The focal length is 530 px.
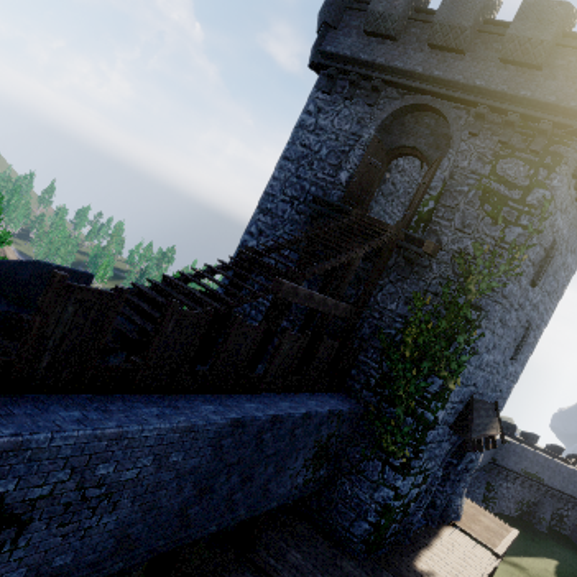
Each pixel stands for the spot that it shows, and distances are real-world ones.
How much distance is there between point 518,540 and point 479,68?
42.7 m

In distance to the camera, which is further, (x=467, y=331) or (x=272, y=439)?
(x=467, y=331)

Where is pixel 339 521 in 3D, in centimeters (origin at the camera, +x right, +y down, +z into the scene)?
(165, 730, 1587)

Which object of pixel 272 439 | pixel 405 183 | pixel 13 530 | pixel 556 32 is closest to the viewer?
pixel 13 530

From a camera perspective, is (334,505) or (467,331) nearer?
(467,331)

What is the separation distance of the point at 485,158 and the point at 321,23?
8.33m

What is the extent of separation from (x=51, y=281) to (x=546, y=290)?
58.5 feet

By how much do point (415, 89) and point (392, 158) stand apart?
2.30 m

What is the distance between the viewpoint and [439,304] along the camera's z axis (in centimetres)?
1550

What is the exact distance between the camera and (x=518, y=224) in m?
14.9

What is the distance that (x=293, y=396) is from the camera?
44.0ft

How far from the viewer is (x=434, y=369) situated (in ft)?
50.2

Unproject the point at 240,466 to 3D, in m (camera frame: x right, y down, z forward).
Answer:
(-0.94, 3.72, 10.88)

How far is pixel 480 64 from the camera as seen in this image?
53.0 feet

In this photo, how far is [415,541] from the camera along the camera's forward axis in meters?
18.3

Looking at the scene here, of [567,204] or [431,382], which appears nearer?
[431,382]

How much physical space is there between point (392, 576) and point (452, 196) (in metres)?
11.7

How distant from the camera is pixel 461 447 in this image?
20.2 meters

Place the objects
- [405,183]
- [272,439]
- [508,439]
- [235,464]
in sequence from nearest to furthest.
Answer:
1. [235,464]
2. [272,439]
3. [405,183]
4. [508,439]

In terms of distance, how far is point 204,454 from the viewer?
9525 mm

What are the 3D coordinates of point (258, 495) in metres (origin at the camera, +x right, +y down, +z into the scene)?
(-0.65, 4.94, 12.30)

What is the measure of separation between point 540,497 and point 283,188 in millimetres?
45644

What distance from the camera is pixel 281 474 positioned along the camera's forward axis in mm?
12891
